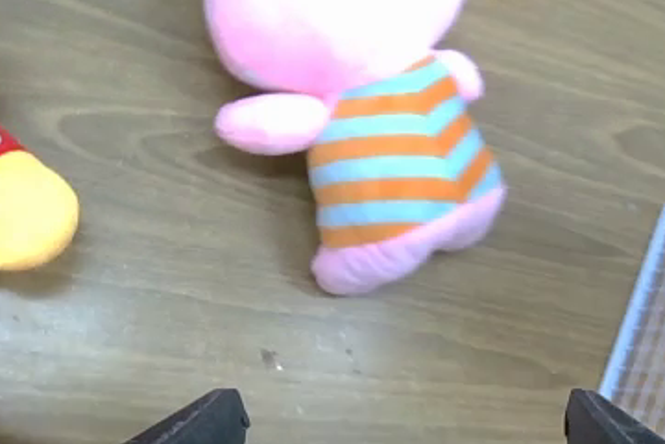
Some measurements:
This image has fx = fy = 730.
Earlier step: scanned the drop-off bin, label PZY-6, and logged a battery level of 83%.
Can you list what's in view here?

A pink plush toy in a striped top, part of a yellow and red soft object, a blue-edged object with a grid pattern, and two dark gripper tips over a wood-grain surface.

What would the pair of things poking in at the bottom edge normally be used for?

Gripping and picking things up

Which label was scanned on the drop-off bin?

PZY-6

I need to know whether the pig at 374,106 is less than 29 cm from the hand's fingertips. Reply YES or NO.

YES

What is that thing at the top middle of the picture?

A pink plush toy

